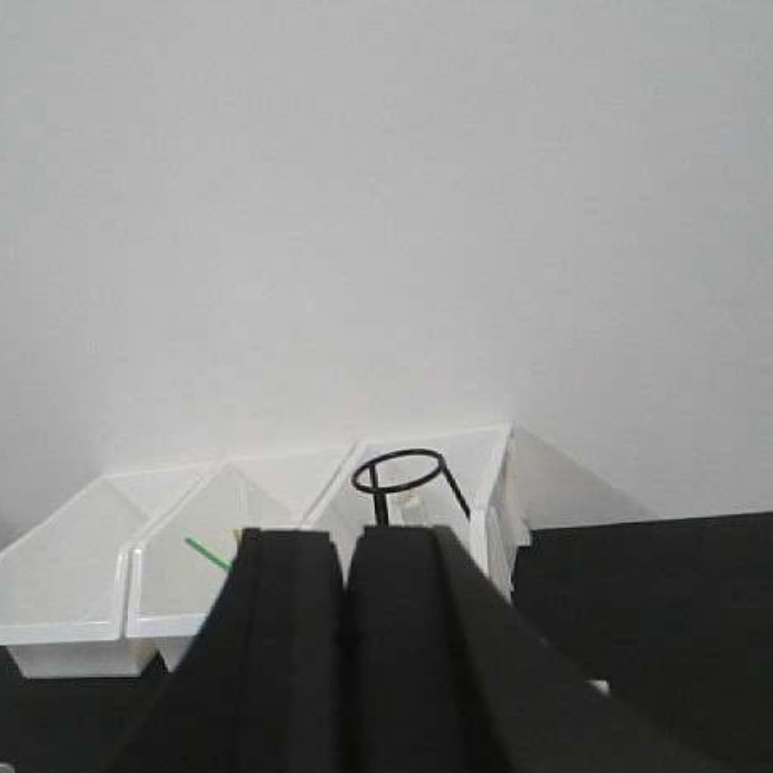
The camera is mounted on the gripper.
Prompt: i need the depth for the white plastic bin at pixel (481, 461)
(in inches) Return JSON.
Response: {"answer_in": 31.0}

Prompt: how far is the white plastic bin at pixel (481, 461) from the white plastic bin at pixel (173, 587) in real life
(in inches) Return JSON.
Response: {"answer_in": 12.1}

